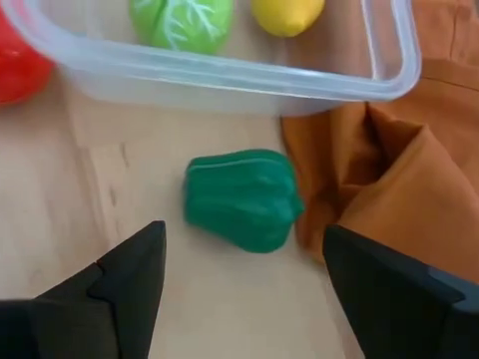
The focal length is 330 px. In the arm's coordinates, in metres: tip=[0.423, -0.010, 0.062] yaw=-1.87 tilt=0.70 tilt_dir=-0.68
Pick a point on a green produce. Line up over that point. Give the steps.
Green produce: at (241, 203)
Spot straight below the gripper: (197, 251)
Gap right in the image ≈ 0.009 m
Gap up in the image ≈ 0.018 m
Image right, in the arm's axes = (cos(yaw), sin(yaw)) = (cos(-1.87), sin(-1.87)) = (-0.295, -0.956)
Image up, in the arm's axes = (-sin(yaw), cos(yaw)) = (0.956, -0.295)
Move = gap right · image right + gap up · image up = 0.009 · (-0.295, -0.956) + 0.018 · (0.956, -0.295) = (0.015, -0.014) m
Goal = tip + move = (0.423, -0.010) + (0.015, -0.014) = (0.438, -0.024) m
Length of the move = √(0.015² + (-0.014)²) = 0.021 m
Lined up before moving (within 0.02 m)? 0.021 ≥ 0.02, so no
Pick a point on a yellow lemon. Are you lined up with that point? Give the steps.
Yellow lemon: at (286, 16)
Spot straight below the gripper: (197, 251)
Gap right in the image ≈ 0.039 m
Gap up in the image ≈ 0.125 m
Image right, in the arm's axes = (cos(yaw), sin(yaw)) = (cos(-1.87), sin(-1.87)) = (-0.295, -0.956)
Image up, in the arm's axes = (-sin(yaw), cos(yaw)) = (0.956, -0.295)
Move = gap right · image right + gap up · image up = 0.039 · (-0.295, -0.956) + 0.125 · (0.956, -0.295) = (0.108, -0.074) m
Goal = tip + move = (0.423, -0.010) + (0.108, -0.074) = (0.531, -0.084) m
Length of the move = √(0.108² + (-0.074)²) = 0.131 m
Lined up (within 0.02 m)? 0.131 ≥ 0.02, so no
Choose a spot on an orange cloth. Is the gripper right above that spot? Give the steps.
Orange cloth: at (397, 160)
Spot straight below the gripper: (197, 251)
Gap right in the image ≈ 0.077 m
Gap up in the image ≈ 0.037 m
Image right, in the arm's axes = (cos(yaw), sin(yaw)) = (cos(-1.87), sin(-1.87)) = (-0.295, -0.956)
Image up, in the arm's axes = (-sin(yaw), cos(yaw)) = (0.956, -0.295)
Move = gap right · image right + gap up · image up = 0.077 · (-0.295, -0.956) + 0.037 · (0.956, -0.295) = (0.013, -0.085) m
Goal = tip + move = (0.423, -0.010) + (0.013, -0.085) = (0.436, -0.095) m
Length of the move = √(0.013² + (-0.085)²) = 0.086 m
Lined up (within 0.02 m)? 0.086 ≥ 0.02, so no
